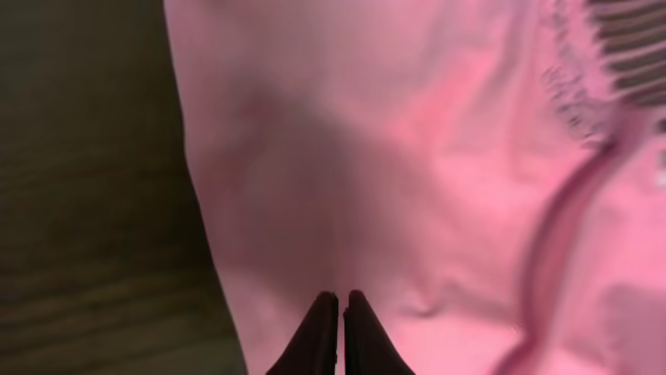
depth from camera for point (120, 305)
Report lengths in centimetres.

14.7 centimetres

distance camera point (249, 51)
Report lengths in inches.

6.6 inches

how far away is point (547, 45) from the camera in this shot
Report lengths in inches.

7.4 inches

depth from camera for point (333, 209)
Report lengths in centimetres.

16.1 centimetres

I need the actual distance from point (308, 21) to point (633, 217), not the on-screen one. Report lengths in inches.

7.7 inches

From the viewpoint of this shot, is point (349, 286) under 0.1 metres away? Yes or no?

No

